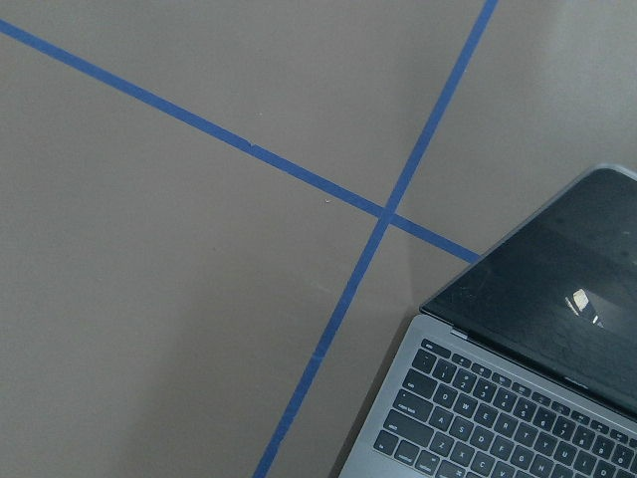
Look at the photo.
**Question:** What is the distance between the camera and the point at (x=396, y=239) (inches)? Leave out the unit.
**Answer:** 15.9

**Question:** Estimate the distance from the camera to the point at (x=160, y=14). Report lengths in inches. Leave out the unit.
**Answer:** 16.0

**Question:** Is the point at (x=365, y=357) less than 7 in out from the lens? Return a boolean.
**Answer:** False

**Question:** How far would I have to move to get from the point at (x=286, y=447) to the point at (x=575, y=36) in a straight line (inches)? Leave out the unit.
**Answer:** 17.6

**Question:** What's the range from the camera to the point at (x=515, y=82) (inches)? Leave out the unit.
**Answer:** 16.3

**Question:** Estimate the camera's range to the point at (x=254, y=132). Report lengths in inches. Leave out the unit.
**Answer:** 15.9

